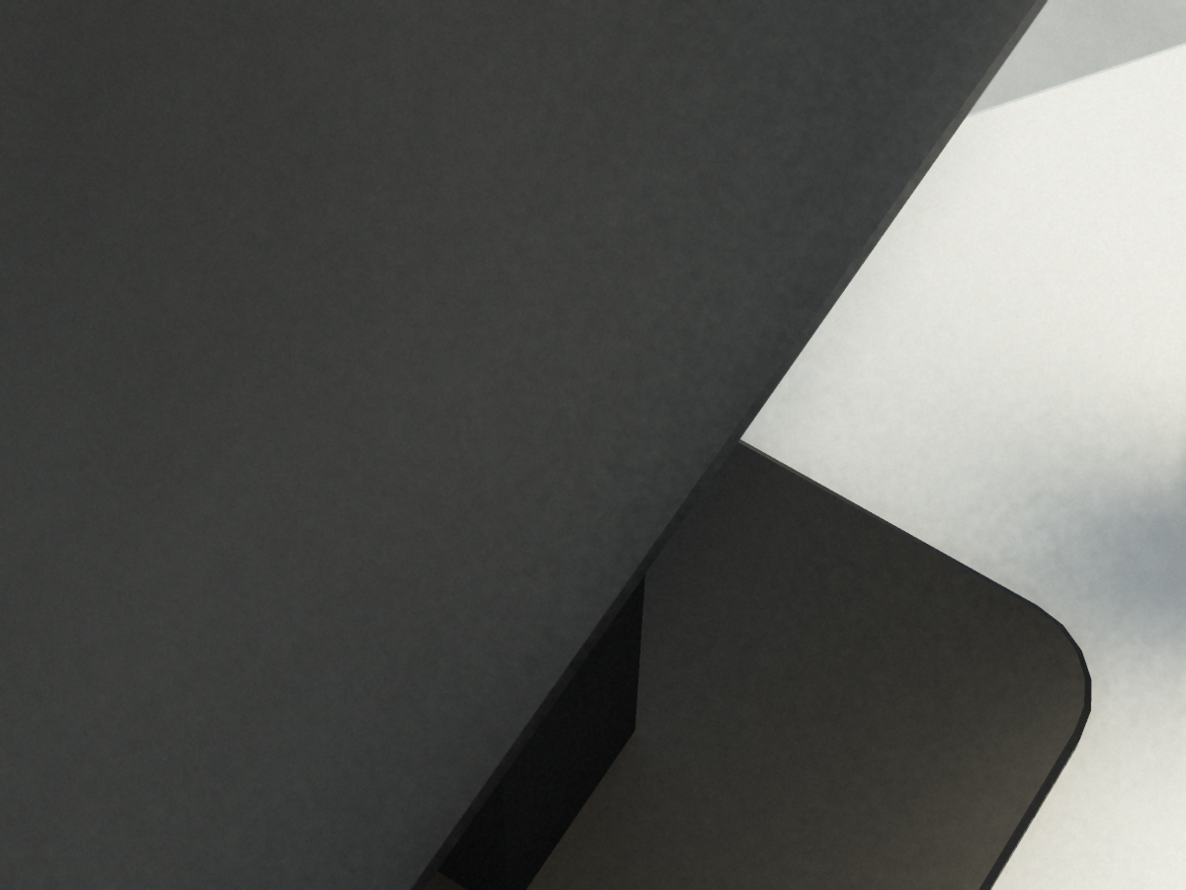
- camera depth of the spot at pixel x=855, y=591: 27.5 inches
- the spot at pixel x=908, y=848 z-depth: 26.2 inches
- which nearer the spot at pixel x=493, y=675 or the spot at pixel x=572, y=702: the spot at pixel x=493, y=675
- measured depth of the spot at pixel x=924, y=568: 27.6 inches
